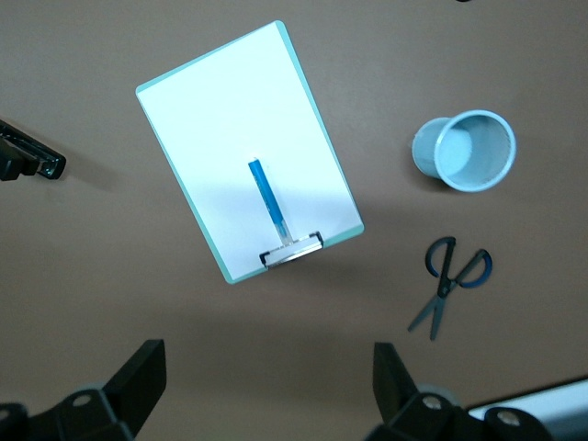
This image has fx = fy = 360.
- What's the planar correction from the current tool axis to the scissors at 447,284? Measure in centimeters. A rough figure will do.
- You'd move 24 centimeters right and 7 centimeters down.
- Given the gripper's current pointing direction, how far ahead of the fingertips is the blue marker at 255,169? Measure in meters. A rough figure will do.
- Roughly 0.34 meters.
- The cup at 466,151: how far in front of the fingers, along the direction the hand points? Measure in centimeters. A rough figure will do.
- 33 centimeters or so.
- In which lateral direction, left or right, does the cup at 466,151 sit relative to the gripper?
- Right, I think.
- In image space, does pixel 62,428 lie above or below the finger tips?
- In the photo, pixel 62,428 is below the finger tips.
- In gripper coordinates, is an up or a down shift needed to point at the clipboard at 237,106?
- Shift up.
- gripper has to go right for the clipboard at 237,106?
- Nope
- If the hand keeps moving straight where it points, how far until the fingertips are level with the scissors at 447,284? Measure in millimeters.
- The scissors at 447,284: 350 millimeters.
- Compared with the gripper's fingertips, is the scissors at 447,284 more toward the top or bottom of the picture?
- The scissors at 447,284 is closer to the top edge than the gripper's fingertips.
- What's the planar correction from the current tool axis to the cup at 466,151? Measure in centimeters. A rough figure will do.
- Go 24 centimeters right and 12 centimeters up.
